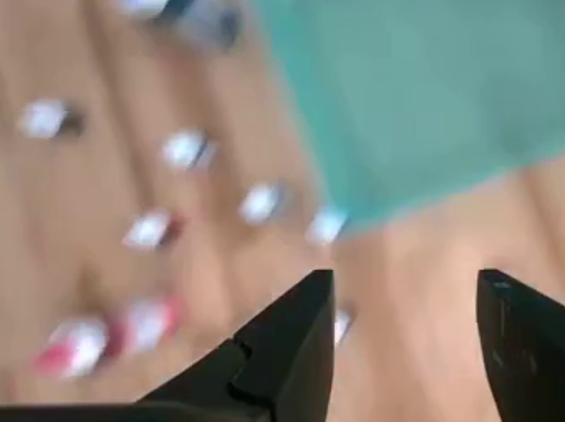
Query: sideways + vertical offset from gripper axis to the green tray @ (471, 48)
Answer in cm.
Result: Right: 6.2 cm and up: 2.4 cm.
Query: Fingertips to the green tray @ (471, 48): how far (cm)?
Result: About 27.9 cm.
